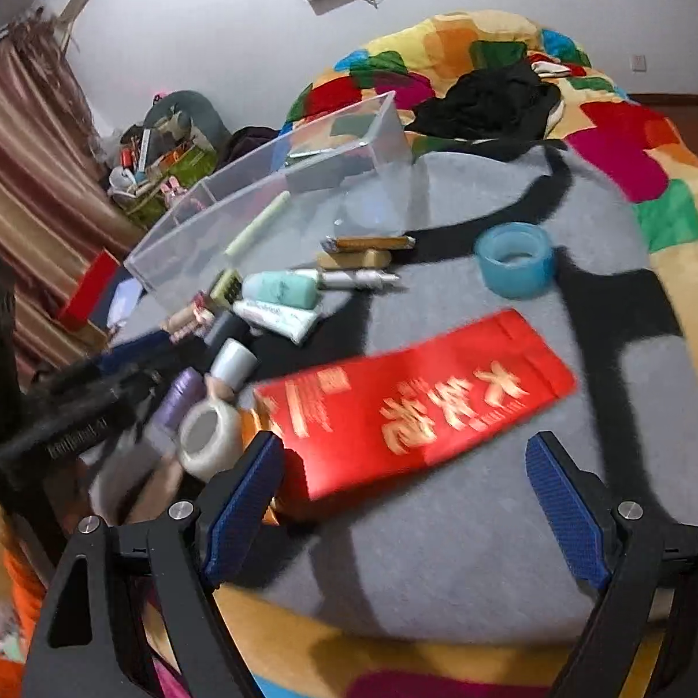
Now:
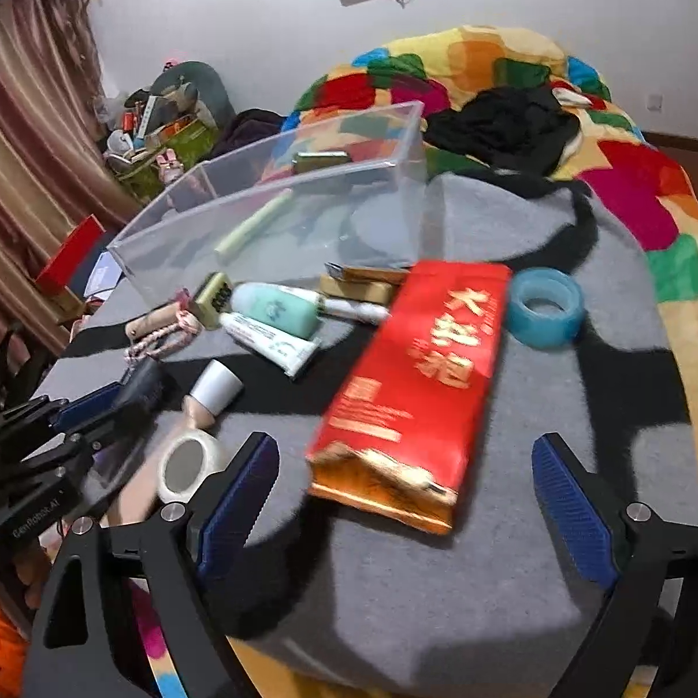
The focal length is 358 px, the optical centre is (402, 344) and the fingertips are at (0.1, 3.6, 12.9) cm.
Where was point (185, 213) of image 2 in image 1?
[193, 222]
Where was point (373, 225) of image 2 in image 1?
[364, 207]
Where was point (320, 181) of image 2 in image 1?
[307, 173]
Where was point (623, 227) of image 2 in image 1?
[603, 176]
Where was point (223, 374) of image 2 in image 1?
[239, 352]
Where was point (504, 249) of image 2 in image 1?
[484, 207]
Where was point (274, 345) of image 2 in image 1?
[281, 318]
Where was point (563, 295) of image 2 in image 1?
[533, 244]
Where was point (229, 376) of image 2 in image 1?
[244, 353]
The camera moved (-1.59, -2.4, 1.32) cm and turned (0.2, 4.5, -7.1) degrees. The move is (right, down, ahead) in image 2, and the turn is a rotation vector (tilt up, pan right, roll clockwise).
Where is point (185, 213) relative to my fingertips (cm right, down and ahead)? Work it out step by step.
Same point in image 1: (193, 222)
Lens distortion: too large to triangulate
Depth by eye ≈ 19.7 cm
Right of the camera ≈ -14.6 cm
Down from the camera ≈ -8.8 cm
Offset = (right, down, depth) − fingertips = (-14.6, -8.8, 19.7) − (0.1, 3.6, 12.9) = (-14.7, -12.4, 6.8) cm
Would the fingertips close on that exact spot? no
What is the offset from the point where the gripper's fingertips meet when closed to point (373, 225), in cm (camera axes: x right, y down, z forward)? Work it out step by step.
Same point in image 1: (364, 207)
Lens distortion: too large to triangulate
Depth by eye ≈ 19.9 cm
Right of the camera ≈ -1.7 cm
Down from the camera ≈ -6.9 cm
Offset = (right, down, depth) − fingertips = (-1.7, -6.9, 19.9) − (0.1, 3.6, 12.9) = (-1.8, -10.5, 7.0) cm
Would the fingertips close on that exact spot? no
